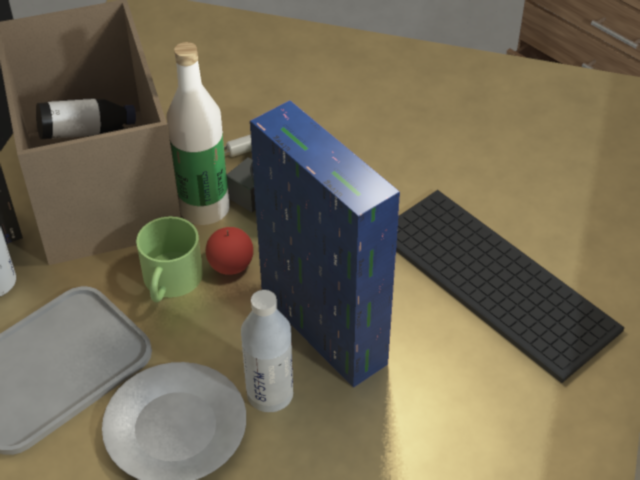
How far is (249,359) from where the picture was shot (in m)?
1.366

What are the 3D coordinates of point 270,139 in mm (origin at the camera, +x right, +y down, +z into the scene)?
(-58, -119, 1305)

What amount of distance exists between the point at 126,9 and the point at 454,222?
588 mm

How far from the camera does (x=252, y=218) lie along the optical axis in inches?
65.85

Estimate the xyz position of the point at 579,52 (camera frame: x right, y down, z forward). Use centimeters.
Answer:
(60.9, -44.0, 259.1)

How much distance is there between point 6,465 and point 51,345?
0.187 meters

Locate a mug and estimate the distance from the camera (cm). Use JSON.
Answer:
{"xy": [170, 246], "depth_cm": 161.3}

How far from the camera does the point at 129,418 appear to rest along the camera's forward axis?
142.4cm

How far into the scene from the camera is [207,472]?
4.462 ft

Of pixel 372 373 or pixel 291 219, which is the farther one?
pixel 372 373

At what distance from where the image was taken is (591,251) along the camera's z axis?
63.92 inches

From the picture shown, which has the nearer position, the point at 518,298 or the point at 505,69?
the point at 518,298

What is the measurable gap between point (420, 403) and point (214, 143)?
1.519 feet

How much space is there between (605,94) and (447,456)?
0.770 m

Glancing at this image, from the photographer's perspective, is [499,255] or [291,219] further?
[499,255]

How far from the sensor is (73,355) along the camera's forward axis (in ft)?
4.914

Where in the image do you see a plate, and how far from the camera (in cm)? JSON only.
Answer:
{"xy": [174, 422], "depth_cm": 142.3}

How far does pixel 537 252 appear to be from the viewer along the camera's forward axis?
1.623m

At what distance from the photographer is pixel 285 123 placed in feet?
4.338
